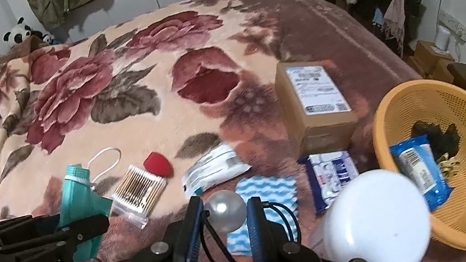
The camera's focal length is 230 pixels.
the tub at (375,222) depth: 13.8 cm
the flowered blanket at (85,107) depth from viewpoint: 62.0 cm
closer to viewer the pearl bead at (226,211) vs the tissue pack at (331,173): the pearl bead
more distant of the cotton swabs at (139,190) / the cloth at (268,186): the cotton swabs
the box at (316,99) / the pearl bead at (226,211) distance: 27.0 cm
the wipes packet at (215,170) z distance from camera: 32.9 cm
